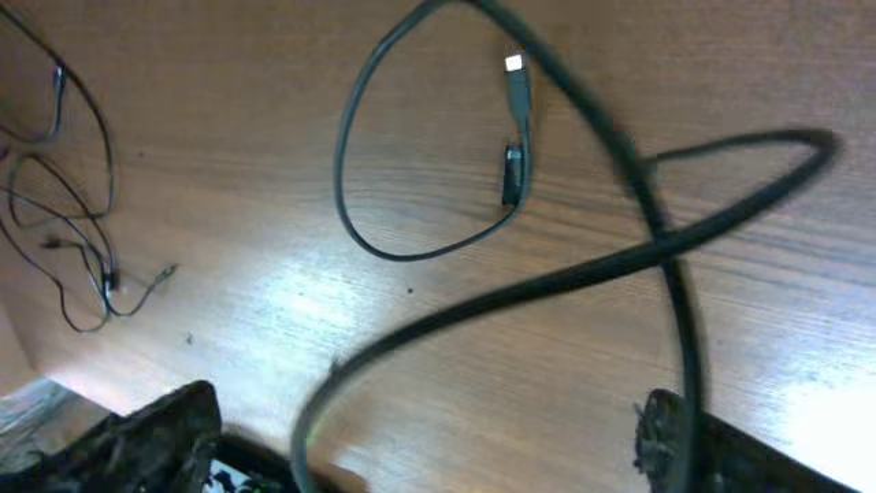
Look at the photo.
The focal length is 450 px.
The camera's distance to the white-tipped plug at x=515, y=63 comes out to 240 millimeters.
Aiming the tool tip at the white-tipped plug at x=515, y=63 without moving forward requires 43 millimeters to the right and 61 millimeters up.
